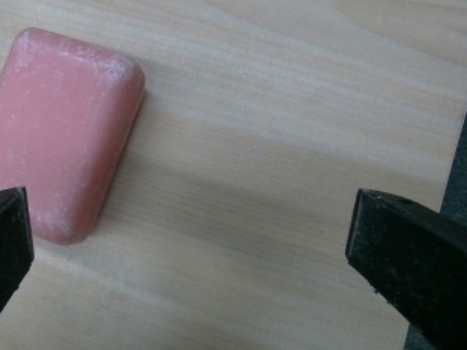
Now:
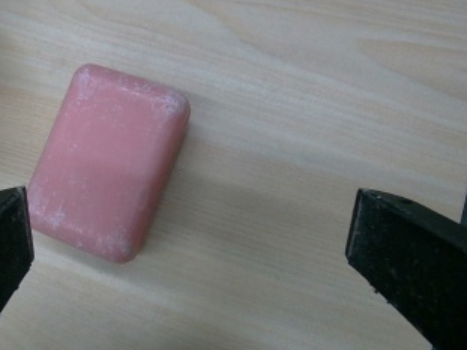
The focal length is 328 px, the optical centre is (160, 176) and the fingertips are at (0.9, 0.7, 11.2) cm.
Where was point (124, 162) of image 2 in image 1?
[65, 134]
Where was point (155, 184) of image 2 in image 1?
[100, 158]
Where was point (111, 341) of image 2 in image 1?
[65, 328]
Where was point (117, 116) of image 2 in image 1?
[58, 84]
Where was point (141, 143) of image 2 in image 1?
[84, 113]
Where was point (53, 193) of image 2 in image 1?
out of view
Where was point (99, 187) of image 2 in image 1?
[38, 161]
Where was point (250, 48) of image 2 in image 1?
[215, 10]
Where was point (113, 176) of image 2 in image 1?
[53, 150]
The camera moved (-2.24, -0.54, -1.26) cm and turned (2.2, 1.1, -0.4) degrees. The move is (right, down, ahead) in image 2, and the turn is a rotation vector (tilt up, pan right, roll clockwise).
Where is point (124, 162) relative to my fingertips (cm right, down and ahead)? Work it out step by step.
Same point in image 1: (65, 134)
Lens distortion: small
Without the rotation = (65, 134) rotated by (-2.2, -1.1, 0.4) degrees = (59, 146)
Disparity in x = 59 − 124 = -65 px
Pixels from centre = 59 − 160 = -101 px
Depth = (focal length × move right − pixels from centre × move ahead) / disparity = (328 × (-2.24) − (-101) × (-1.26)) / (-65) = (-734.72 − 127.26) / (-65) = -861.98 / (-65) = 13.3 cm
Right of the camera = (x − centre x) × depth / focal length = (124 − 160) × 13.3 / 328 = -1.5 cm
Down from the camera = (y − centre y) × depth / focal length = (162 − 176) × 13.3 / 328 = -0.6 cm
From the fingertips = (right, down, depth) − fingertips = (-1.5, -0.6, 13.3) − (0.9, 0.7, 11.2) = (-2.4, -1.3, 2.1) cm
Between the fingers? no
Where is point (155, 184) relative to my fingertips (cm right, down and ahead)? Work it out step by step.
Same point in image 1: (100, 158)
Lens distortion: small
Without the rotation = (100, 158) rotated by (-2.2, -1.1, 0.4) degrees = (94, 170)
Disparity in x = 94 − 155 = -61 px
Pixels from centre = 94 − 160 = -66 px
Depth = (focal length × move right − pixels from centre × move ahead) / disparity = (328 × (-2.24) − (-66) × (-1.26)) / (-61) = (-734.72 − 83.16) / (-61) = -817.88 / (-61) = 13.4 cm
Right of the camera = (x − centre x) × depth / focal length = (155 − 160) × 13.4 / 328 = -0.2 cm
Down from the camera = (y − centre y) × depth / focal length = (184 − 176) × 13.4 / 328 = 0.3 cm
From the fingertips = (right, down, depth) − fingertips = (-0.2, 0.3, 13.4) − (0.9, 0.7, 11.2) = (-1.1, -0.4, 2.2) cm
Between the fingers? no
